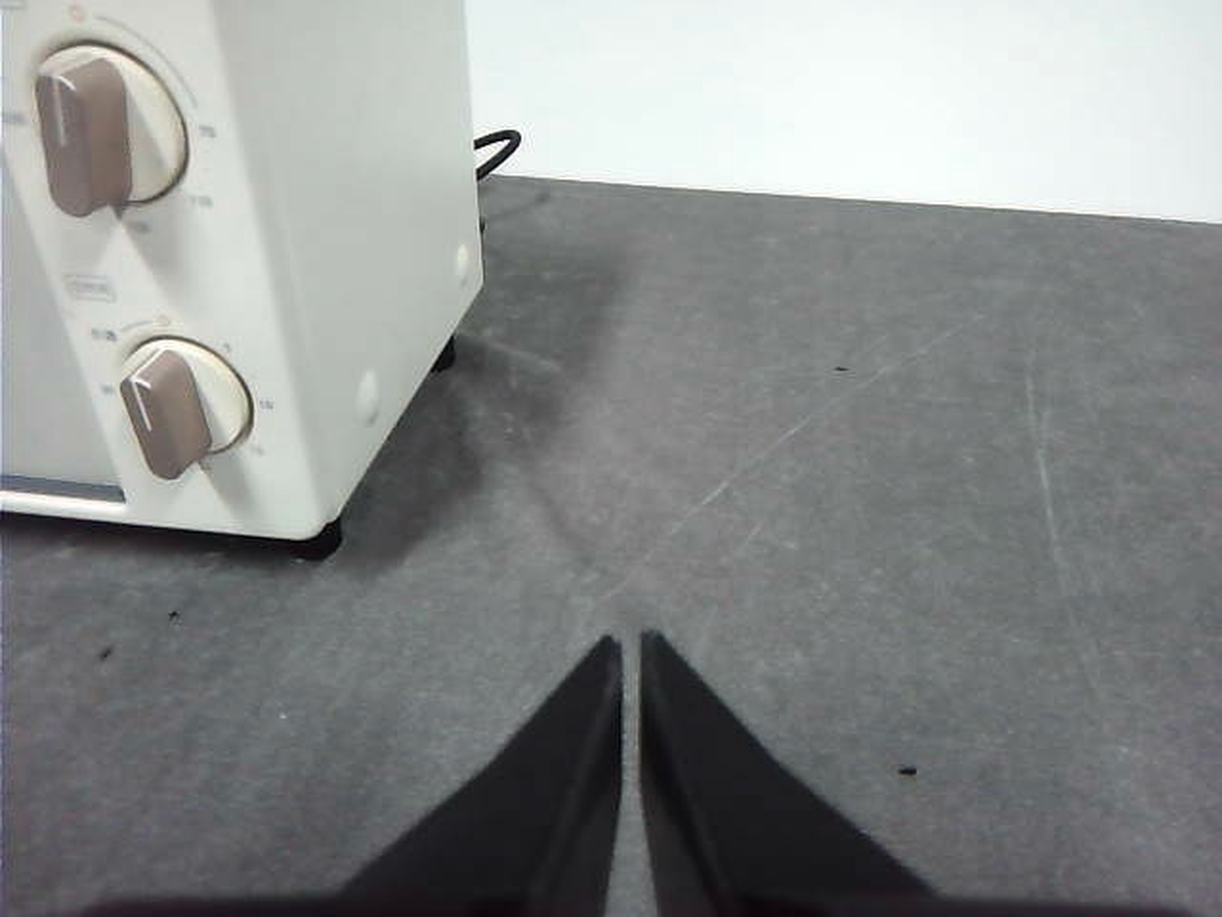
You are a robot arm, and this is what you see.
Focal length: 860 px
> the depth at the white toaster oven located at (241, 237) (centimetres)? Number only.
21.8
